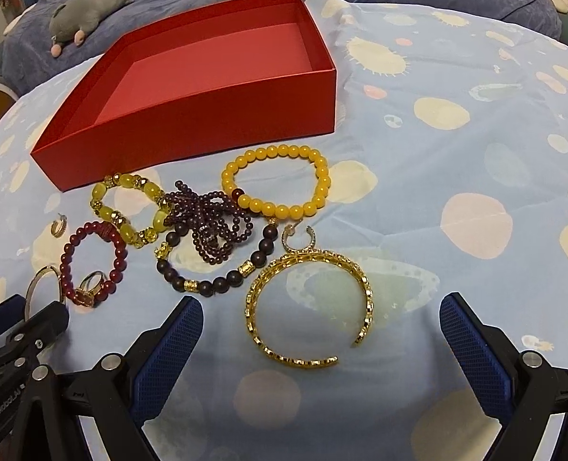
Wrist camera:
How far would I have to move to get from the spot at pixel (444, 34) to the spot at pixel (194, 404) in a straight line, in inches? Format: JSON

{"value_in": 17.5}

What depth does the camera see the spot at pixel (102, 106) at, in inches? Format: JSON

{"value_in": 10.6}

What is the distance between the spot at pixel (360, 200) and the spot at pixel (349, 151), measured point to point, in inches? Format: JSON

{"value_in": 1.6}

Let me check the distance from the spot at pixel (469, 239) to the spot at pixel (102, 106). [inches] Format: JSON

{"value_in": 14.4}

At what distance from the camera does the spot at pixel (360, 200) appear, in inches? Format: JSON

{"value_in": 6.3}

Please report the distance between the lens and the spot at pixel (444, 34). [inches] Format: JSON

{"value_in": 10.9}

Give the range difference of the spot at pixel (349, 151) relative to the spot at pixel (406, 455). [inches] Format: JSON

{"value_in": 3.5}

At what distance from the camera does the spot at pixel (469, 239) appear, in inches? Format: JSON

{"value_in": 5.4}

